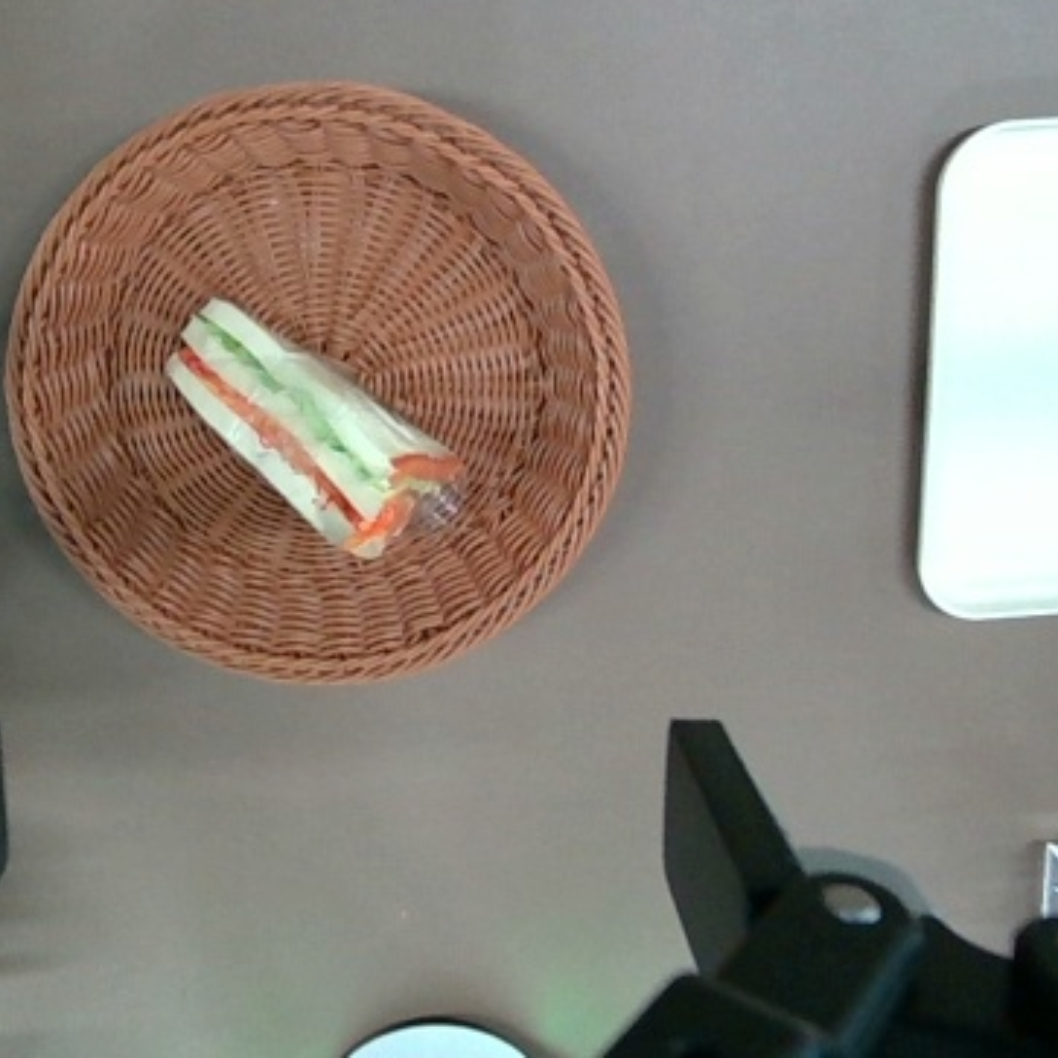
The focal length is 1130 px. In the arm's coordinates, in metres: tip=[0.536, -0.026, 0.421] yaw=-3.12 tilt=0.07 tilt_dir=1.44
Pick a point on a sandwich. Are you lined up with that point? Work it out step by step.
Sandwich: pixel (313, 426)
Going straight down, the gripper lands at: (405, 291)
Gap right in the image ≈ -0.039 m
Gap up in the image ≈ -0.046 m
Image right, in the arm's axes = (cos(yaw), sin(yaw)) = (cos(-3.12), sin(-3.12)) = (-1.000, -0.022)
Image up, in the arm's axes = (-sin(yaw), cos(yaw)) = (0.022, -1.000)
Move = gap right × image right + gap up × image up = -0.039 × (-1.000, -0.022) + (-0.046) × (0.022, -1.000) = (0.038, 0.047) m
Goal = tip + move = (0.536, -0.026) + (0.038, 0.047) = (0.574, 0.021) m
Distance to move = √(0.038² + 0.047²) = 0.060 m
Lined up (within 0.02 m)? 0.060 ≥ 0.02, so no
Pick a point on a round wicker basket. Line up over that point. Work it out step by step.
Round wicker basket: pixel (115, 549)
Going straight down, the gripper lands at: (405, 291)
Gap right in the image ≈ -0.146 m
Gap up in the image ≈ -0.123 m
Image right, in the arm's axes = (cos(yaw), sin(yaw)) = (cos(-3.12), sin(-3.12)) = (-1.000, -0.022)
Image up, in the arm's axes = (-sin(yaw), cos(yaw)) = (0.022, -1.000)
Move = gap right × image right + gap up × image up = -0.146 × (-1.000, -0.022) + (-0.123) × (0.022, -1.000) = (0.143, 0.126) m
Goal = tip + move = (0.536, -0.026) + (0.143, 0.126) = (0.679, 0.100) m
Distance to move = √(0.143² + 0.126²) = 0.191 m
Lined up already (within 0.02 m)? 0.191 ≥ 0.02, so no
